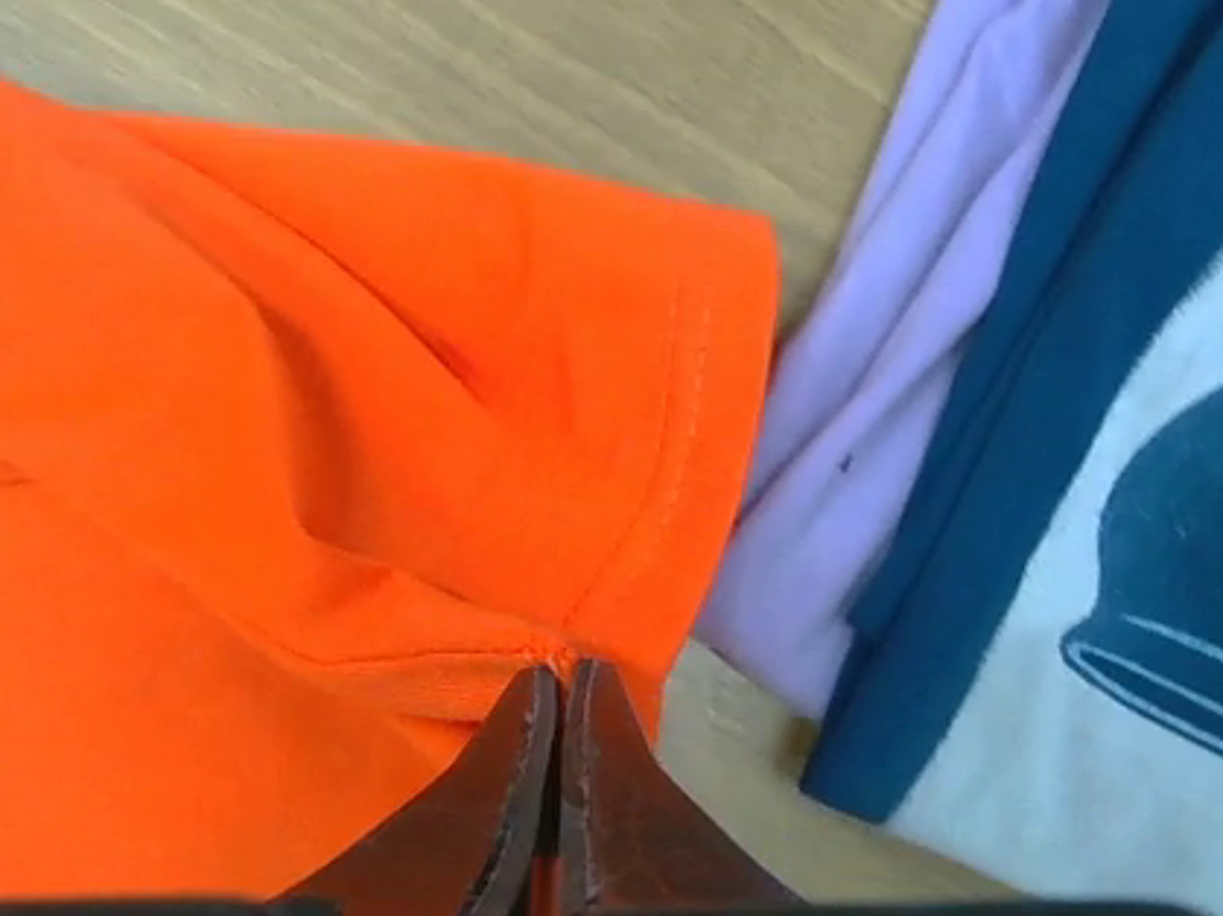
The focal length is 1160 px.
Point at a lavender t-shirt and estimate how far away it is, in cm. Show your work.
Pixel: (953, 214)
Endpoints: (854, 213), (999, 274)
Apparent span = sqrt((999 - 854)^2 + (274 - 213)^2) = 157 px
Real span: about 3.1 cm
Distance from the camera = focal length * real span / apparent span = 1160 * 3.1 / 157 = 22.9 cm
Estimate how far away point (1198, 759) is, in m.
0.203
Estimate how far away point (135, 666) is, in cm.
20.9
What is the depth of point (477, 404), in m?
0.205
